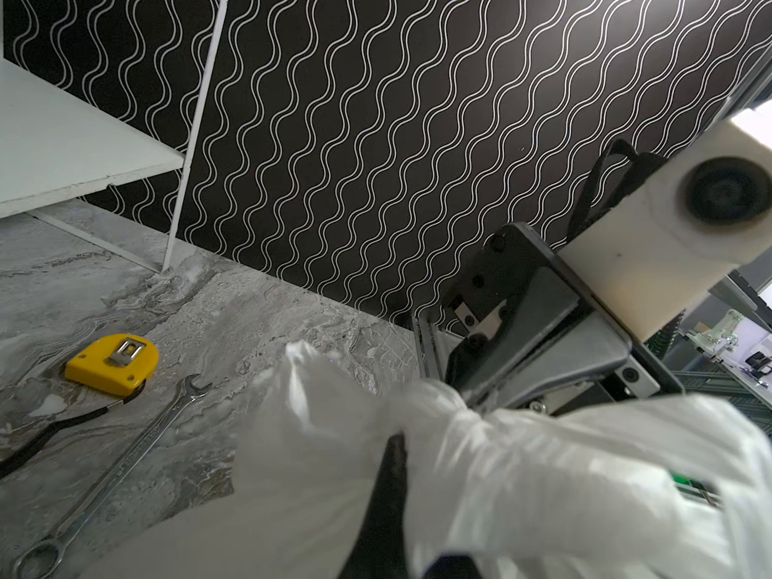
Sideways bump of the tape measure at (117, 363) with the gripper: leading edge is left or right, camera view?
(A) left (B) right

A

With the gripper at the image centre, which of its sides is less likely to bump the tape measure at (117, 363), right or left?
(A) right (B) left

A

